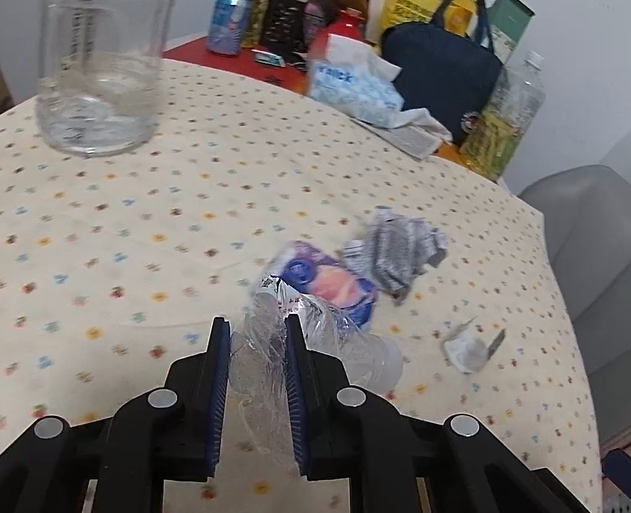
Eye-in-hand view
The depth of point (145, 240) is 9.2 inches.
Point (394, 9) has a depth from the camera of 25.3 inches.
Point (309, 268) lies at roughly 9.7 inches from the camera.
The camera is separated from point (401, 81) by 23.1 inches.
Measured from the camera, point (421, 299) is 11.7 inches away.
